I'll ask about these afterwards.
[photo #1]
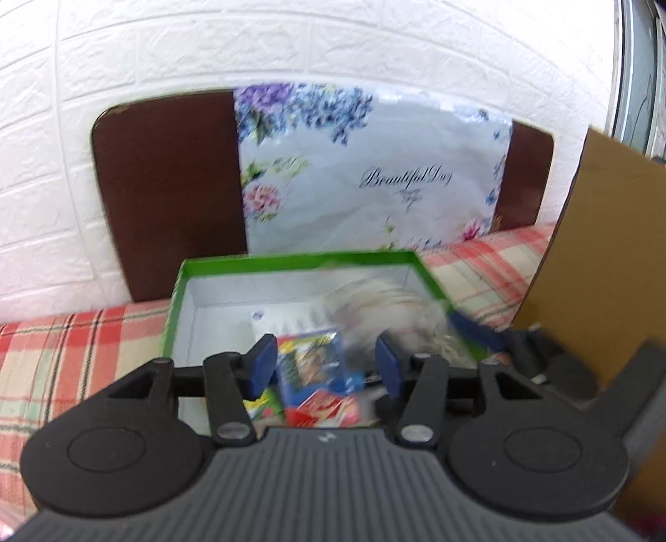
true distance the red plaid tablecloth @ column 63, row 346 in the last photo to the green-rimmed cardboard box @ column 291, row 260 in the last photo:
12.3 in.
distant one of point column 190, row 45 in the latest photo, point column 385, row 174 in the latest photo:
Point column 385, row 174 in the latest photo.
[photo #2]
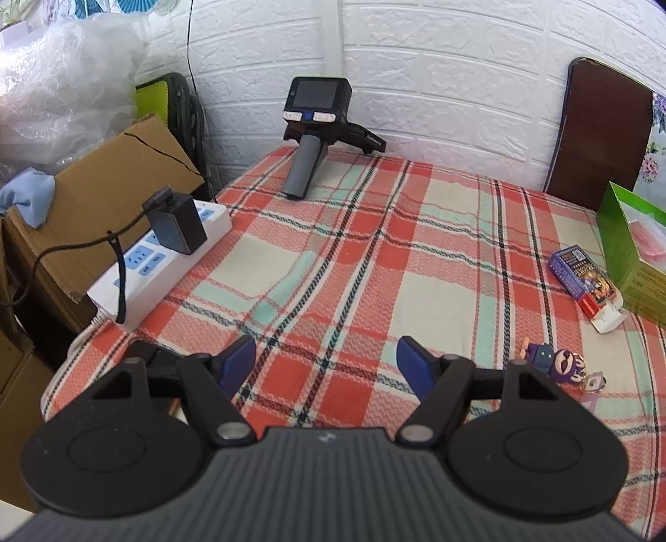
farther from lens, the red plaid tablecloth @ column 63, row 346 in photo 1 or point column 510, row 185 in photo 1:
Point column 510, row 185 in photo 1.
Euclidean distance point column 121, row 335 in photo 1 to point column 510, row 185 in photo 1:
27.5 in.
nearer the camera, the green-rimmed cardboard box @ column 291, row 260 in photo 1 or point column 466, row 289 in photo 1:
The green-rimmed cardboard box @ column 291, row 260 in photo 1.
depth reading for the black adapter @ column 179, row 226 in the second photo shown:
10.4 in.
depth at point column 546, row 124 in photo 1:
20.2 in.
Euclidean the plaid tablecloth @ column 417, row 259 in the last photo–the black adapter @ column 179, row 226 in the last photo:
9.2 in.
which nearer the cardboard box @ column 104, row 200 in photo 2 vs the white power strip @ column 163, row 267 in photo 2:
The white power strip.
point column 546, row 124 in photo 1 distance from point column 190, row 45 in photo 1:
27.6 in.
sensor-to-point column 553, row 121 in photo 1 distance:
20.4 in.
